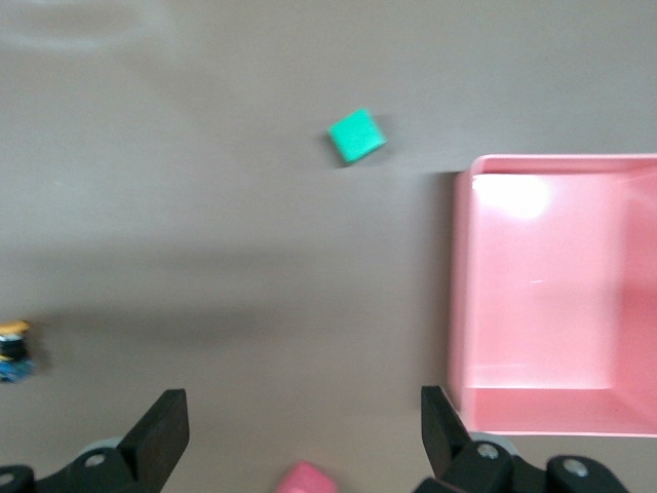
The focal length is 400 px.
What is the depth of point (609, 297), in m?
0.54
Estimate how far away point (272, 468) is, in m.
0.58
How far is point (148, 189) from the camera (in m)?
0.54
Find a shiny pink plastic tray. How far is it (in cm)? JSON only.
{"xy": [552, 343], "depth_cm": 54.7}
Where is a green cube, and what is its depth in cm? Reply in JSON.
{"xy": [356, 136], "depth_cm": 47.6}
